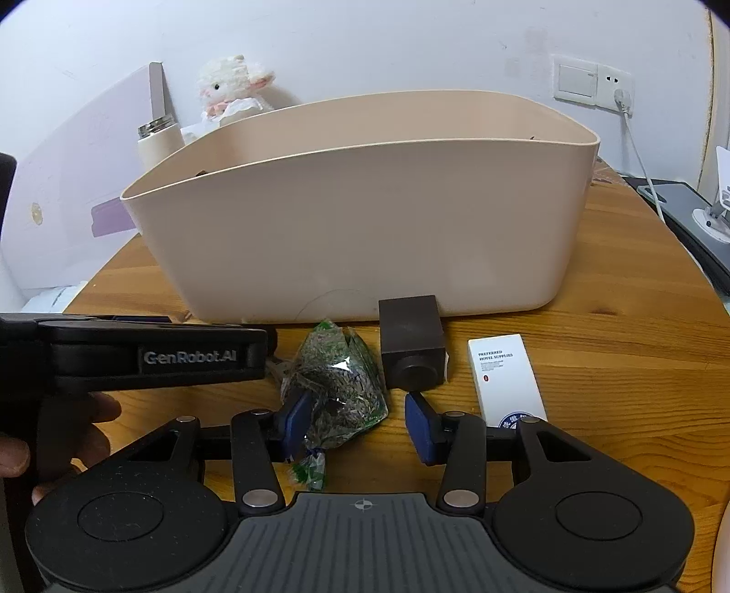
For the log: distance between the surface at (288, 80) and the table located at (593, 356) in cm?
Answer: Straight line: 65.0 cm.
Compute the depth of the surface at (341, 191) in camera coordinates. I need it in cm.
Answer: The camera is 14.3 cm from the surface at (341, 191).
How far from the camera would you say the green packet located at (336, 388) is in cm?
Answer: Around 14.2 cm.
Find the depth of the bin located at (356, 228). I need it in cm.
Answer: Around 15.8 cm.
How far off is the bin located at (356, 228) from the green packet located at (336, 388) in cm?
Answer: Close to 7.5 cm.
How far into the scene is the surface at (363, 444), counting from the camera in cm?
Answer: Roughly 15.7 cm from the viewpoint.
What distance separates the surface at (288, 80) from the camera in cm?
Answer: 51.5 cm, roughly.
I'm trying to tell which is farther from the camera, the surface at (250, 275) or the surface at (545, 242).
Answer: The more distant is the surface at (250, 275).
